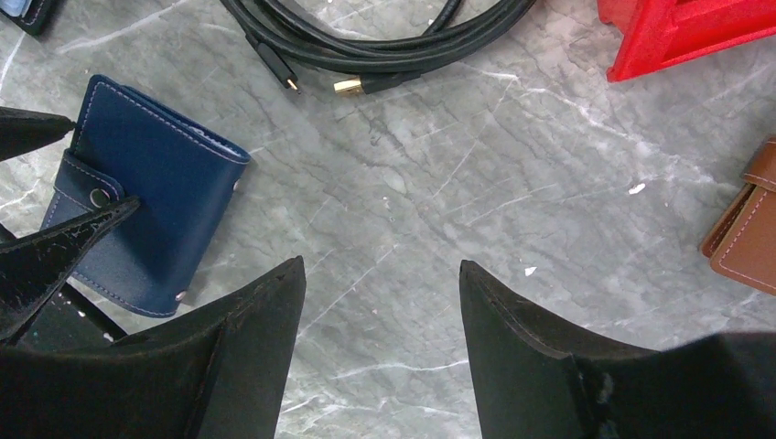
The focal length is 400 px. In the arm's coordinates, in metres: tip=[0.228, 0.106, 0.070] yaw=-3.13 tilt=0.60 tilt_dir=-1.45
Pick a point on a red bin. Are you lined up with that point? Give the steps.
Red bin: pixel (677, 31)
Where the gripper would land, going straight down: (394, 220)
Offset right in the picture: about 0.102 m
Offset up in the picture: about 0.084 m
Picture right, in the arm's axes = (cos(yaw), sin(yaw)) = (cos(-3.13), sin(-3.13)) = (-1.000, -0.012)
Picture up, in the arm's axes = (-sin(yaw), cos(yaw)) = (0.012, -1.000)
Move = offset right * picture right + offset up * picture up = 0.102 * (-1.000, -0.012) + 0.084 * (0.012, -1.000) = (-0.101, -0.085) m
Goal = tip + move = (0.228, 0.106) + (-0.101, -0.085) = (0.127, 0.021) m
Length of the move = sqrt((-0.101)^2 + (-0.085)^2) = 0.132 m
Lined up (within 0.02 m)? 0.132 >= 0.02, so no
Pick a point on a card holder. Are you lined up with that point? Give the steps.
Card holder: pixel (144, 153)
Where the gripper would land, going straight down: (394, 220)
Offset right in the picture: about -0.117 m
Offset up in the picture: about 0.037 m
Picture right, in the arm's axes = (cos(yaw), sin(yaw)) = (cos(-3.13), sin(-3.13)) = (-1.000, -0.012)
Picture up, in the arm's axes = (-sin(yaw), cos(yaw)) = (0.012, -1.000)
Move = offset right * picture right + offset up * picture up = -0.117 * (-1.000, -0.012) + 0.037 * (0.012, -1.000) = (0.117, -0.036) m
Goal = tip + move = (0.228, 0.106) + (0.117, -0.036) = (0.345, 0.070) m
Length of the move = sqrt(0.117^2 + (-0.036)^2) = 0.122 m
Lined up (within 0.02 m)? 0.122 >= 0.02, so no
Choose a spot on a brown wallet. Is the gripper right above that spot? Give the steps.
Brown wallet: pixel (739, 242)
Where the gripper would land, going straight down: (394, 220)
Offset right in the picture: about 0.163 m
Offset up in the picture: about -0.003 m
Picture right, in the arm's axes = (cos(yaw), sin(yaw)) = (cos(-3.13), sin(-3.13)) = (-1.000, -0.012)
Picture up, in the arm's axes = (-sin(yaw), cos(yaw)) = (0.012, -1.000)
Move = offset right * picture right + offset up * picture up = 0.163 * (-1.000, -0.012) + (-0.003) * (0.012, -1.000) = (-0.163, 0.001) m
Goal = tip + move = (0.228, 0.106) + (-0.163, 0.001) = (0.065, 0.107) m
Length of the move = sqrt((-0.163)^2 + 0.001^2) = 0.163 m
Lined up (within 0.02 m)? 0.163 >= 0.02, so no
